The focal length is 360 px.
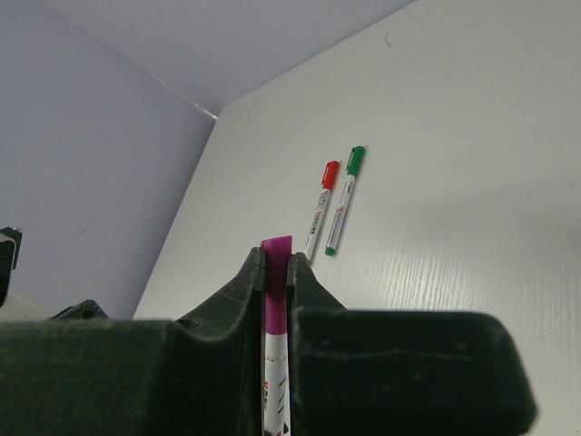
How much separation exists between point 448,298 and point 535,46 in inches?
9.92

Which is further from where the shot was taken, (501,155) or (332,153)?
(332,153)

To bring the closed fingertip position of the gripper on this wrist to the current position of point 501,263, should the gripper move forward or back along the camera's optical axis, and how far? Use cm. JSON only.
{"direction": "forward", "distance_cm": 12.1}

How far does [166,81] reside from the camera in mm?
829

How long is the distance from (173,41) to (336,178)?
490mm

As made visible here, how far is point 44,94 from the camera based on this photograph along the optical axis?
66.9 cm

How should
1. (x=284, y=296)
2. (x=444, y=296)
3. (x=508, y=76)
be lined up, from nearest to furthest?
(x=284, y=296) < (x=444, y=296) < (x=508, y=76)

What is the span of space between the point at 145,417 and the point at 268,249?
0.356ft

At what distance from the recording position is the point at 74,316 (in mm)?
180

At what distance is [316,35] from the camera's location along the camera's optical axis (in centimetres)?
60.8

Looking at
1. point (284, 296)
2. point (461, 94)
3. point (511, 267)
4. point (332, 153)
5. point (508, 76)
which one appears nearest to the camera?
point (284, 296)

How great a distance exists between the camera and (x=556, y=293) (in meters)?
0.24

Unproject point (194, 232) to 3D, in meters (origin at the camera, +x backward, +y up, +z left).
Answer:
(-0.667, -0.033, 0.192)

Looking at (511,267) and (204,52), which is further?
(204,52)

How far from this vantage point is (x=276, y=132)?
2.028ft

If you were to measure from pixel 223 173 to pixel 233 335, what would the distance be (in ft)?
2.13

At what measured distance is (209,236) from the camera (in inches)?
24.49

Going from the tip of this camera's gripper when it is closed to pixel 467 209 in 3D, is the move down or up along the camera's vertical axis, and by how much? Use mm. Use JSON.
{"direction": "up", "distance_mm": 22}

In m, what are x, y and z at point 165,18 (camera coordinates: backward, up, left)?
(-0.653, 0.363, 0.243)

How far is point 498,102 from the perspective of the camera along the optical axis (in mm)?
334

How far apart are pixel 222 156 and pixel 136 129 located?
21.7 cm

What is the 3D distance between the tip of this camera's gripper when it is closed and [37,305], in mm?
147

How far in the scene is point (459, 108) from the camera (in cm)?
36.3

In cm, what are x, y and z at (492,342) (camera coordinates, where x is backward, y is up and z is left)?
(-3.3, -1.2, -1.8)

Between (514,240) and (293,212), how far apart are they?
27.3cm

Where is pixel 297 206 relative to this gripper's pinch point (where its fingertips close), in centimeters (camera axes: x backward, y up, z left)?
(-33.4, 2.9, -0.3)

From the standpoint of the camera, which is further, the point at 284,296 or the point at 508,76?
the point at 508,76
